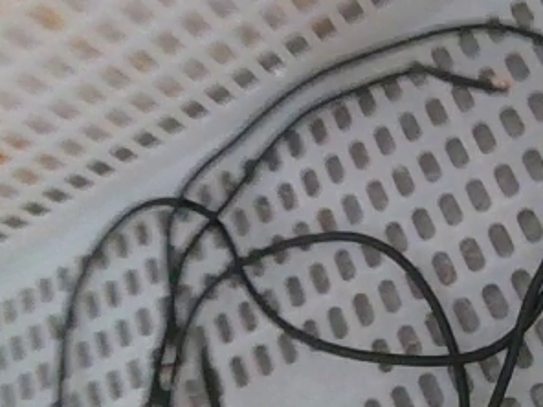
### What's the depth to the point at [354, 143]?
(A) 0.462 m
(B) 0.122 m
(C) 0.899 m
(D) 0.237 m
D

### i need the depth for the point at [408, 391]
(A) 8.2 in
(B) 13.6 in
A

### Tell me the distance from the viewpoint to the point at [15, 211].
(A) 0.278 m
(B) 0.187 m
A

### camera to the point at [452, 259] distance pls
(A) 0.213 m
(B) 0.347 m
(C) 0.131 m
A

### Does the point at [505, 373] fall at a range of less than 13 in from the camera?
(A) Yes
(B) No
A

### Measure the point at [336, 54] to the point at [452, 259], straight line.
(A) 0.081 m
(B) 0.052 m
A

